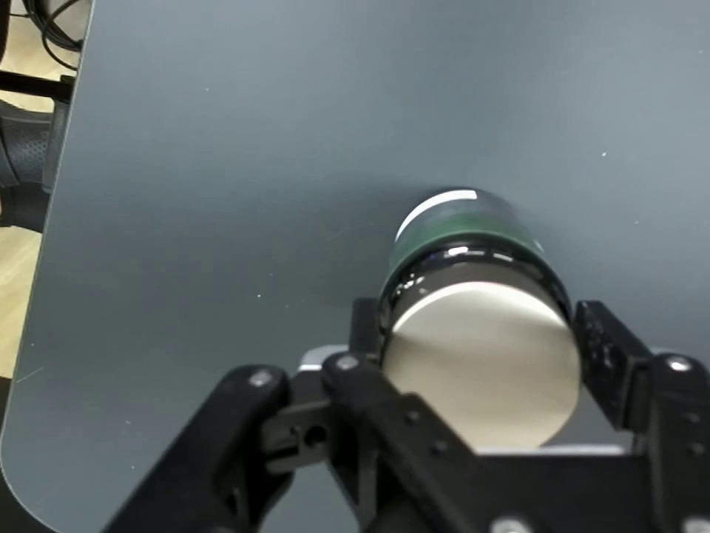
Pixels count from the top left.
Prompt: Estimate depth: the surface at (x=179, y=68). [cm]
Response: 25.1 centimeters.

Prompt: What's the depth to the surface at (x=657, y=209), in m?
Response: 0.243 meters.

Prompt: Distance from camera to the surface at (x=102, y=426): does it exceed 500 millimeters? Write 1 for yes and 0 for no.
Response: 0

